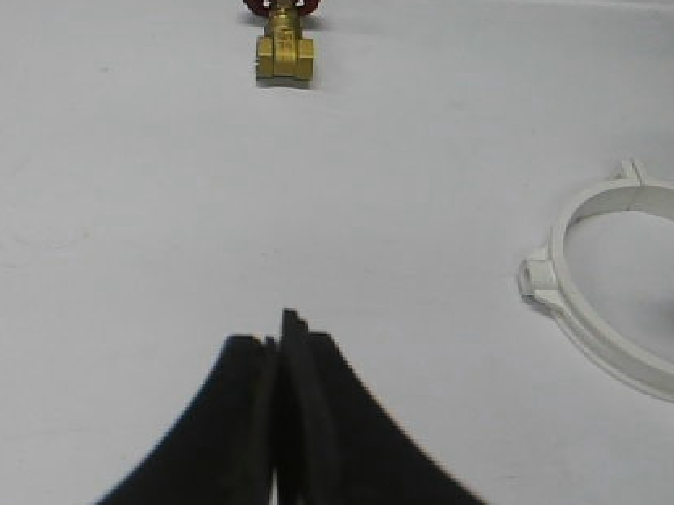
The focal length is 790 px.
- pixel (x=210, y=78) depth value: 47 cm
- the valve range from camera: 47 cm
